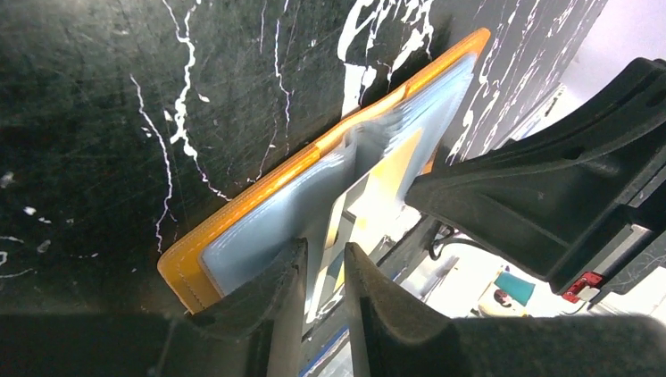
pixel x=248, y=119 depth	9.5 centimetres
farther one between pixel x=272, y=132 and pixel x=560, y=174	Pixel x=560, y=174
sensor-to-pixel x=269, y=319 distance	7.2 centimetres
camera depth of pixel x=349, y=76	12.0 centimetres
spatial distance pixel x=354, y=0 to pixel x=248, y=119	4.2 centimetres
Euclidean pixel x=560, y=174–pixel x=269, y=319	15.7 centimetres
